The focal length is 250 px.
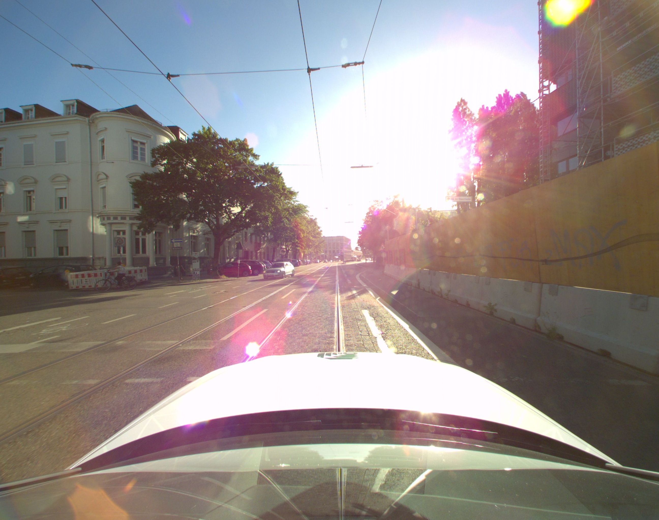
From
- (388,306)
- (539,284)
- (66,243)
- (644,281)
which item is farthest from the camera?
(66,243)

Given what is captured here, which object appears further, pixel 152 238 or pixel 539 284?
pixel 152 238

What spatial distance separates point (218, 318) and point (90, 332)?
2.56 m

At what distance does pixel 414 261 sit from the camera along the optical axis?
14.0m

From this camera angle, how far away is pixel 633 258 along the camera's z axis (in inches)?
138

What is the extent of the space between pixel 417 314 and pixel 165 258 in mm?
23206

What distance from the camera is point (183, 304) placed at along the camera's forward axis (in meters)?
8.83

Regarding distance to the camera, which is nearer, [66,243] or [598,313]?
[598,313]

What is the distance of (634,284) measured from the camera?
3528 millimetres

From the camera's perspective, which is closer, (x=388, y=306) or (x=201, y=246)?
(x=388, y=306)

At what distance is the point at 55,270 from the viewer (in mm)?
16212

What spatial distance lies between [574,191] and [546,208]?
616 millimetres

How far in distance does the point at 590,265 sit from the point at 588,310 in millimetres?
751

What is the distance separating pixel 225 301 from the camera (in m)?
9.25

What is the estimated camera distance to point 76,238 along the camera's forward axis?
19668 millimetres

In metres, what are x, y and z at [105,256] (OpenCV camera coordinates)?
(-18.06, -0.14, 19.48)

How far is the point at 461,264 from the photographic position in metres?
8.44

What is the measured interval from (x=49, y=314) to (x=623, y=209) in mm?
14097

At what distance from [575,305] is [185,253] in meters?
27.9

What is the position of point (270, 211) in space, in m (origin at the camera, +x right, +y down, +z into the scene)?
(-5.95, -4.36, 22.91)

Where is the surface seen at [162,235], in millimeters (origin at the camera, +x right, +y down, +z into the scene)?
(-15200, -2000, 21888)

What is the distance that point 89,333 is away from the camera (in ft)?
17.7

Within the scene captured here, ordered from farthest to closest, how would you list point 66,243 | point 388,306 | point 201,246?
point 201,246, point 66,243, point 388,306
